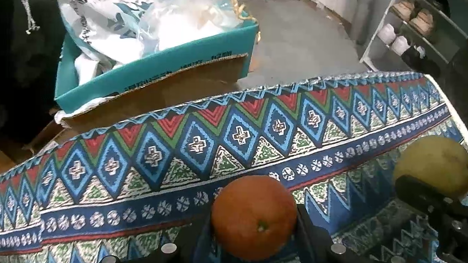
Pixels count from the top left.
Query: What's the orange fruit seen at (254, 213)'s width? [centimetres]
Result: 4.1cm.
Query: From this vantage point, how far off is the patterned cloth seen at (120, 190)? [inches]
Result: 5.3in.
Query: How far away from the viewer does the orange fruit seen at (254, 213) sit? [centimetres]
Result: 9.1cm.
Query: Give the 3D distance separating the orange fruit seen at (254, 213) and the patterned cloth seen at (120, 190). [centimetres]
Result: 11.0cm.
